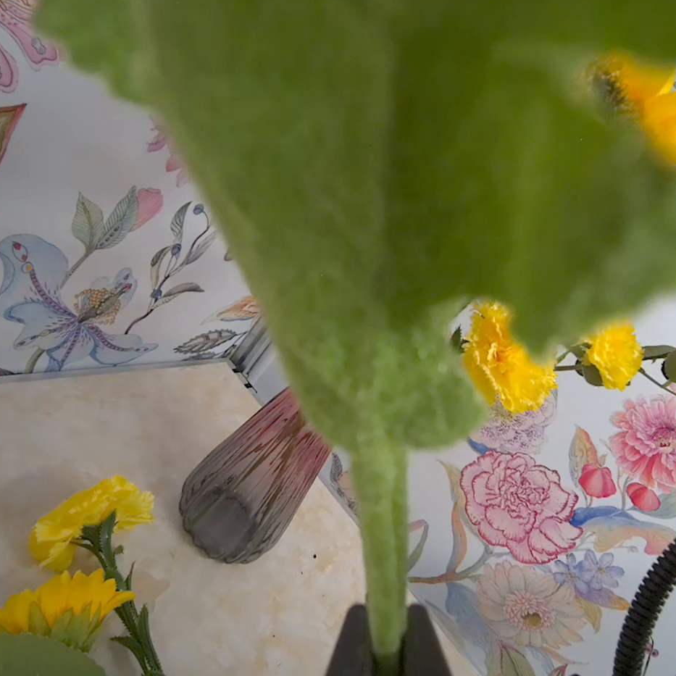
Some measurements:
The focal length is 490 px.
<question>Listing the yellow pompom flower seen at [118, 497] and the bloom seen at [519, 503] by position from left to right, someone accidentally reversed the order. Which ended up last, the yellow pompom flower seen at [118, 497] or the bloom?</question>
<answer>The yellow pompom flower.</answer>
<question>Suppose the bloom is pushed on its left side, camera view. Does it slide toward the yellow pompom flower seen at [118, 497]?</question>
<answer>No.</answer>
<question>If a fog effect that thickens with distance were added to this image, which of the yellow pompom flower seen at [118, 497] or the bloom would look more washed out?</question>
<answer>The bloom.</answer>
